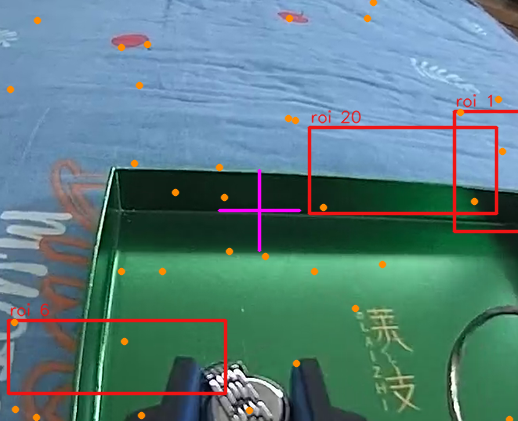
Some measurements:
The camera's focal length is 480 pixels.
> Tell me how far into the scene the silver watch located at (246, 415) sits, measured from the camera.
Approximately 4.6 inches
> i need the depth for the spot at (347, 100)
Approximately 18.1 inches
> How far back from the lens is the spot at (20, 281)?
Approximately 9.4 inches
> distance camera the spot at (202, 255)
Approximately 10.6 inches
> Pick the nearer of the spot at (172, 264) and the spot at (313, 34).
The spot at (172, 264)
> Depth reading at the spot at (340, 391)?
Approximately 8.4 inches
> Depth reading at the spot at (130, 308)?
Approximately 9.3 inches
